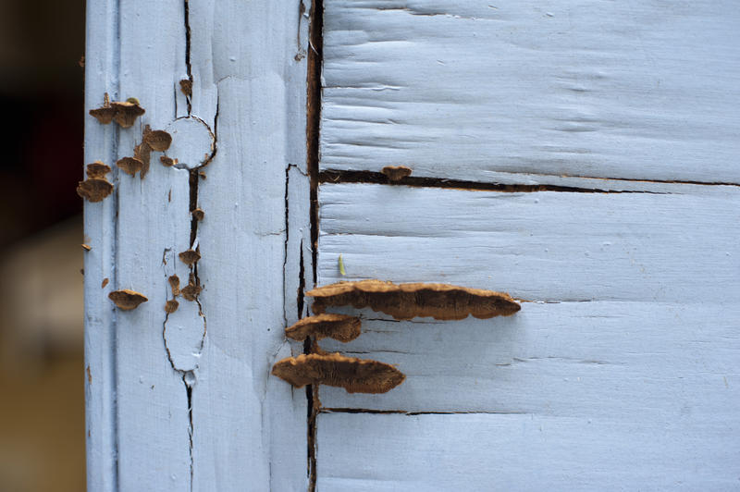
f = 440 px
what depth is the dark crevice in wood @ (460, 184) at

12.0 cm

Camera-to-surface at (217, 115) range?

11.7 cm

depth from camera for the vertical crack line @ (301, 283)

11.9 cm

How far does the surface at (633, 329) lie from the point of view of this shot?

12.2 cm

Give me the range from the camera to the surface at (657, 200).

12.1 cm

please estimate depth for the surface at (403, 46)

11.7 cm

